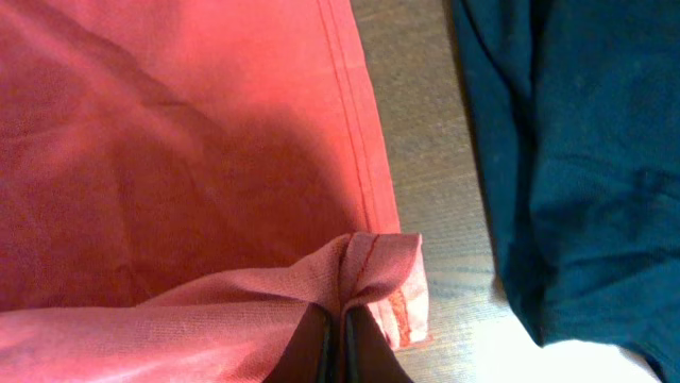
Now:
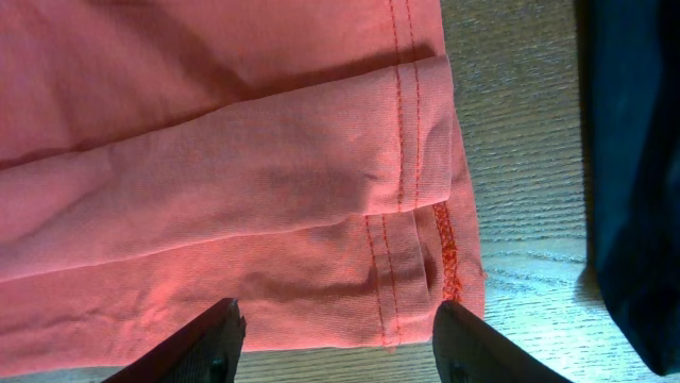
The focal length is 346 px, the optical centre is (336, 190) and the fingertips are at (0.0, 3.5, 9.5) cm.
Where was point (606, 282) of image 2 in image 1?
[506, 285]
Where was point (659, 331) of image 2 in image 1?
[538, 314]
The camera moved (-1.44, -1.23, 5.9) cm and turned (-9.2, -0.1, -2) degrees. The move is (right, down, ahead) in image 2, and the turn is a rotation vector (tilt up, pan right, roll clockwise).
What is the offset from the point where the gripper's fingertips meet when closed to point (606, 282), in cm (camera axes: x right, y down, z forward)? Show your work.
Match in image 1: (506, 285)
Lens distortion: small
Corrected for the turn = (506, 285) rotated by (9.2, 0.1, 2) degrees = (499, 233)
Parallax in x = 499 − 606 = -107 px
Pixels from centre = 499 − 336 = 163 px
Depth = (focal length × move right − pixels from centre × move ahead) ÷ parallax = (346 × (-1.44) − 163 × 5.9) ÷ (-107) = (-498.24 − 961.7) ÷ (-107) = -1459.94 ÷ (-107) = 13.6 cm
Right of the camera = (x − centre x) × depth ÷ focal length = (606 − 336) × 13.6 ÷ 346 = 10.6 cm
Down from the camera = (y − centre y) × depth ÷ focal length = (282 − 190) × 13.6 ÷ 346 = 3.6 cm
Offset = (right, down, depth) − fingertips = (10.6, 3.6, 13.6) − (0.0, 3.5, 9.5) = (10.6, 0.1, 4.1) cm
Between the fingers? no
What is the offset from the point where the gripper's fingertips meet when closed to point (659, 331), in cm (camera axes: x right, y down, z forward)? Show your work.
Match in image 1: (538, 314)
Lens distortion: small
Corrected for the turn = (538, 314) rotated by (9.2, 0.1, 2) degrees = (527, 261)
Parallax in x = 527 − 659 = -132 px
Pixels from centre = 527 − 336 = 191 px
Depth = (focal length × move right − pixels from centre × move ahead) ÷ parallax = (346 × (-1.44) − 191 × 5.9) ÷ (-132) = (-498.24 − 1126.9) ÷ (-132) = -1625.14 ÷ (-132) = 12.3 cm
Right of the camera = (x − centre x) × depth ÷ focal length = (659 − 336) × 12.3 ÷ 346 = 11.5 cm
Down from the camera = (y − centre y) × depth ÷ focal length = (331 − 190) × 12.3 ÷ 346 = 5.0 cm
Offset = (right, down, depth) − fingertips = (11.5, 5.0, 12.3) − (0.0, 3.5, 9.5) = (11.5, 1.5, 2.8) cm
Between the fingers? no
